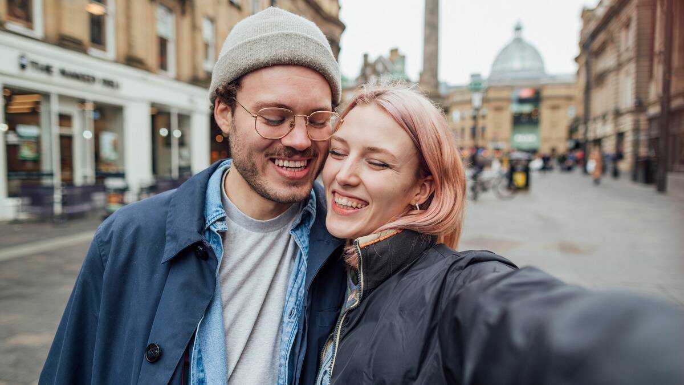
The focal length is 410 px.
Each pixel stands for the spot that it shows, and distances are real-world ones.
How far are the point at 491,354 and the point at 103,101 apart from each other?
567 inches

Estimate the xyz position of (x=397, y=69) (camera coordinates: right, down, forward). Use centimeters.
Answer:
(200, -441, 1462)

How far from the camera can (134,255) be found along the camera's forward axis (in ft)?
4.77

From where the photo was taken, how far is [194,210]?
1551 mm

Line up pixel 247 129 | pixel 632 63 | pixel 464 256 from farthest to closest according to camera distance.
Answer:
pixel 632 63
pixel 247 129
pixel 464 256

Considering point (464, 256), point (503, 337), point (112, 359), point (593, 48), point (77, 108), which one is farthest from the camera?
point (593, 48)

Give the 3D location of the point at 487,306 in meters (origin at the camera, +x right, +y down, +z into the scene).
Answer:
(0.31, 0.24, 0.86)

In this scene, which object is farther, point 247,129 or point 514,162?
point 514,162

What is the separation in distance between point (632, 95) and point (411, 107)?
39.2m

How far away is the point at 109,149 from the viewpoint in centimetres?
1309

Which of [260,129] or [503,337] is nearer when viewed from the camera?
[503,337]

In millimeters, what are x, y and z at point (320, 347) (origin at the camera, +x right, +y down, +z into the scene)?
(-81, 570, 1493)

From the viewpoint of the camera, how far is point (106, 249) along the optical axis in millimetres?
1476

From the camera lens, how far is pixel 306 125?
1.68m

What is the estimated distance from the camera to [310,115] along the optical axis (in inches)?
66.3

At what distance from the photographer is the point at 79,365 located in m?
1.46

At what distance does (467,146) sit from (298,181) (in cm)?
7855

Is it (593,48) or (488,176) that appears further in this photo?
(593,48)

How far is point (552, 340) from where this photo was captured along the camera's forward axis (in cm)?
66

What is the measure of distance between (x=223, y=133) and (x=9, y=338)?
10.9ft

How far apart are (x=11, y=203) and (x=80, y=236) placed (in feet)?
11.5

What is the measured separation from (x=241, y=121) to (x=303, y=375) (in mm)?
1026

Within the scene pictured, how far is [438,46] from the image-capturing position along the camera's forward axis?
1126cm
